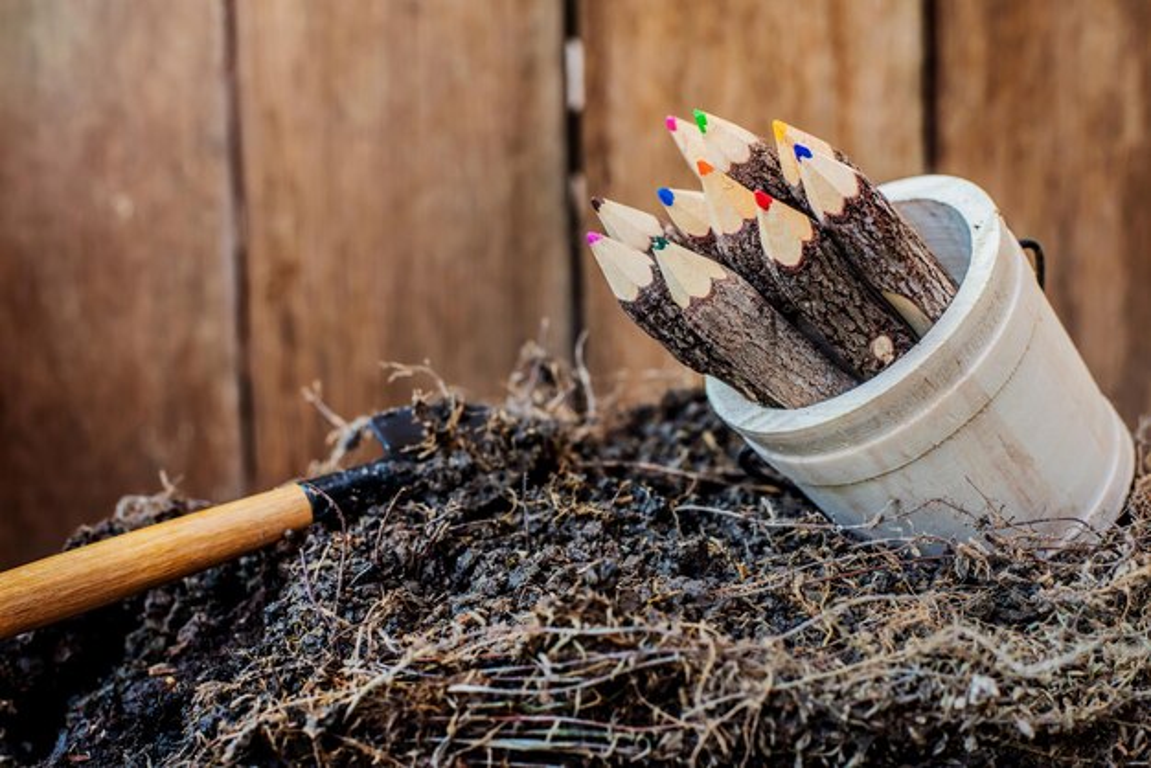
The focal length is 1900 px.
Determine the physical width of the white wooden cup at 960,405. 2.8 inches
Report the depth value at the white wooden cup at 960,405. 17.0 inches
